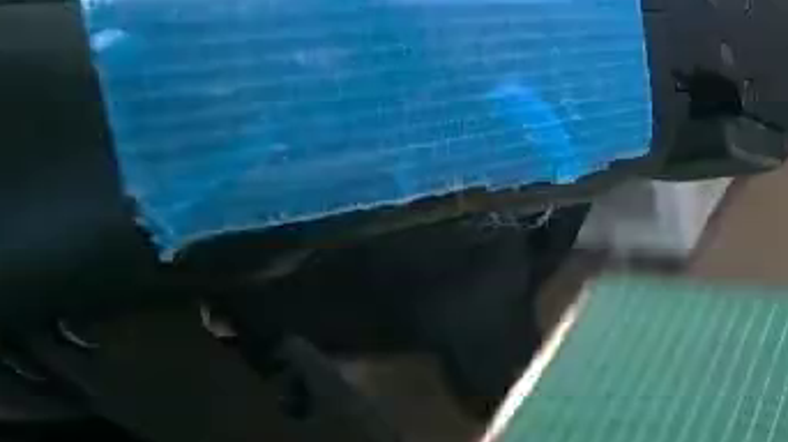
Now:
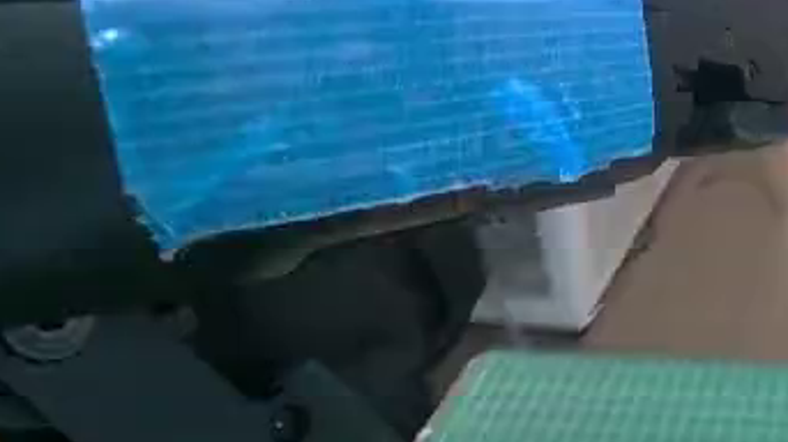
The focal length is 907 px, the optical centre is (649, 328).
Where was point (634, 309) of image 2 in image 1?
[741, 238]
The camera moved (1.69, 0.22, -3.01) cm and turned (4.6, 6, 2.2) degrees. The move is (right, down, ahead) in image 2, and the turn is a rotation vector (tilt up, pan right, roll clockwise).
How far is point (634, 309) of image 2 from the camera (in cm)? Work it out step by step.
Same point in image 1: (741, 238)
Lens distortion: small
Corrected for the turn = (741, 238) rotated by (-4.6, -6, -2.2) degrees = (643, 310)
Parallax in x = 643 - 634 = 9 px, too small to triangulate
Depth: about 172.2 cm
